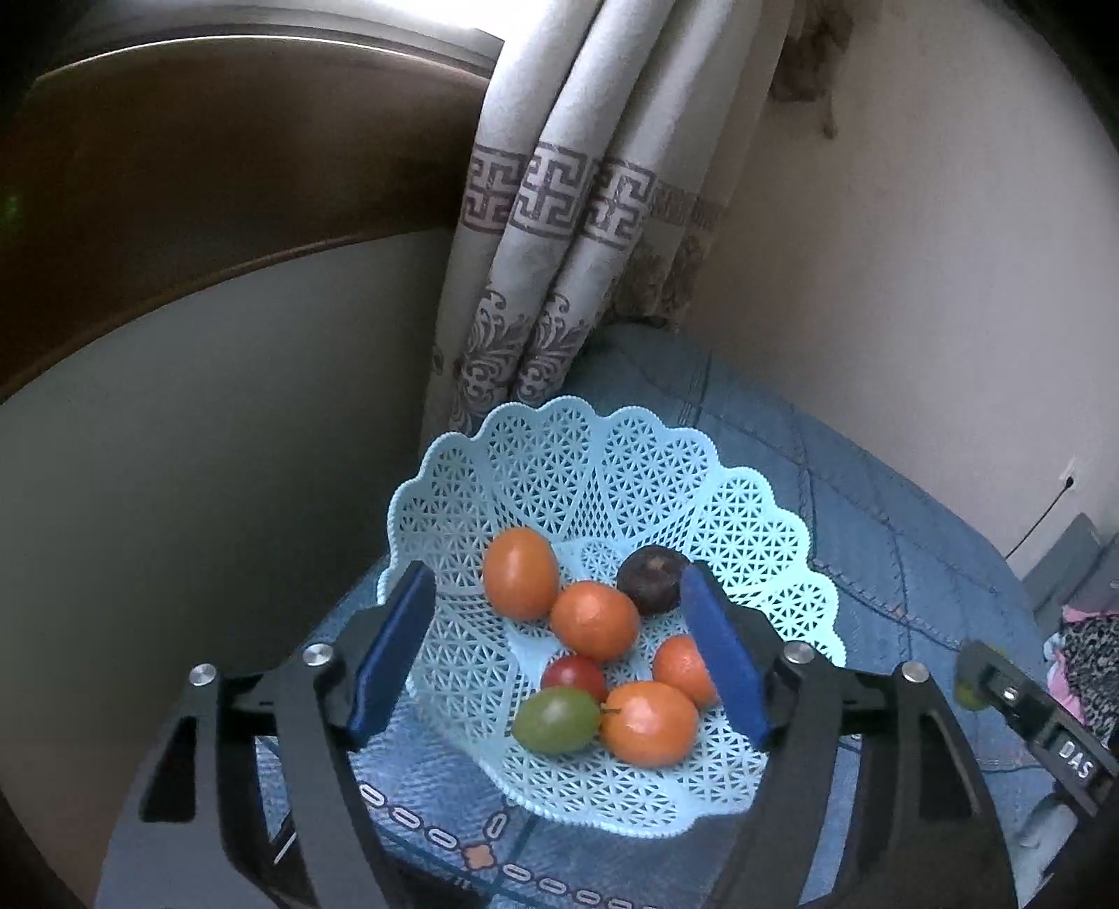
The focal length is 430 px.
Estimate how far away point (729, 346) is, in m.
1.074
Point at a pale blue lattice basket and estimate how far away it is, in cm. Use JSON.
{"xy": [603, 487], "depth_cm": 25.1}
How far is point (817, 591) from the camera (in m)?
0.188
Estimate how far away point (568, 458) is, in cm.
24.5
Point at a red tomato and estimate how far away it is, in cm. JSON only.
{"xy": [573, 670], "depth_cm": 16.0}
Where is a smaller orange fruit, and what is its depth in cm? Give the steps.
Pixel: (518, 566)
Edge pixels: (520, 527), (520, 620)
Size in the image = 620 - 527 = 93 px
Physical size ~ 4.2 cm
Depth = focal length * physical size / size in the image = 430 * 4.2 / 93 = 19.4 cm
